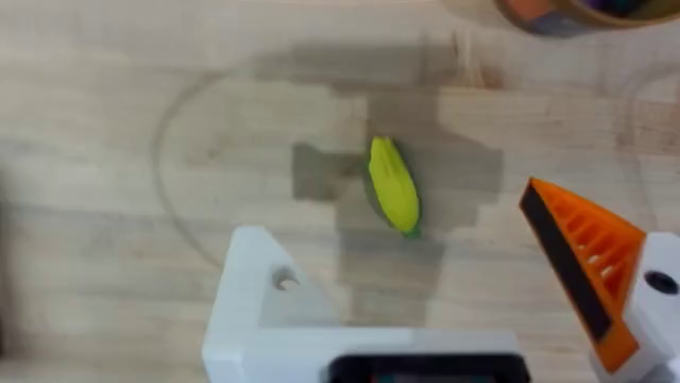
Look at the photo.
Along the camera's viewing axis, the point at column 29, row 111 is 13.6 inches out.
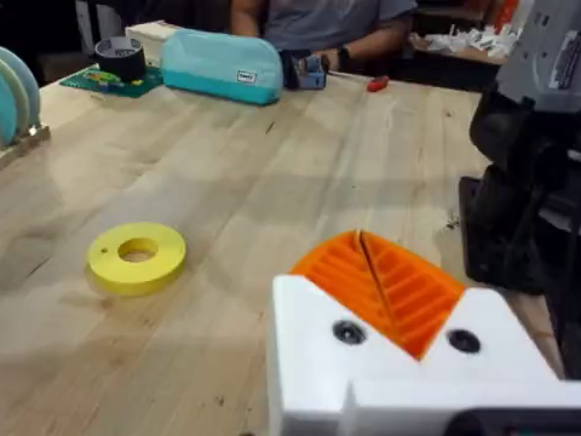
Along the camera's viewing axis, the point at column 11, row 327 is 13.1 inches out.
